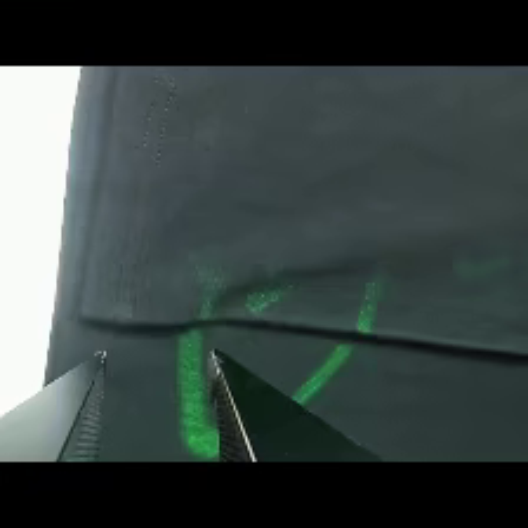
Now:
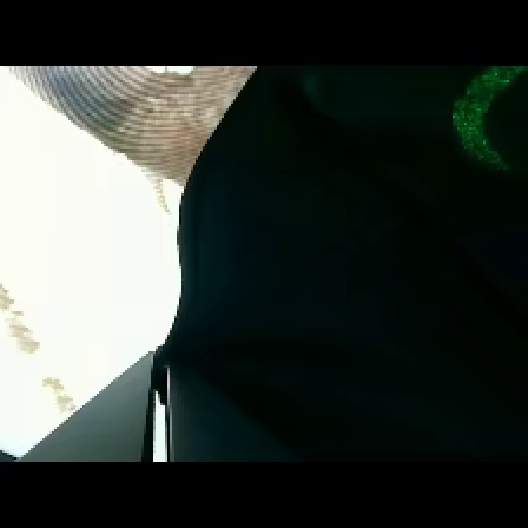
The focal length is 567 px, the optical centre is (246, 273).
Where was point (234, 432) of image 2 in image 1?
on the gripper
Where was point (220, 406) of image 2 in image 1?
on the gripper
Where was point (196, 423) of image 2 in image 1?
on the gripper
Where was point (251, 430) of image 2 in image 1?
on the gripper
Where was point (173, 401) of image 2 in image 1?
on the gripper
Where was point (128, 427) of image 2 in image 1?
on the gripper
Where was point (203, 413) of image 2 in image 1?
on the gripper
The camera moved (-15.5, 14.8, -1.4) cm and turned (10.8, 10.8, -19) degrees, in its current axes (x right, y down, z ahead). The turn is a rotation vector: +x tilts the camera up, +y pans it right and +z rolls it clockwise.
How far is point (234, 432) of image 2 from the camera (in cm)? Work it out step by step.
In image 1: it moves with the camera, so can't triangulate
Estimated depth ≈ 11.0 cm
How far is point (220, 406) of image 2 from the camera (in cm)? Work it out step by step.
In image 1: it moves with the camera, so can't triangulate
Estimated depth ≈ 12.1 cm
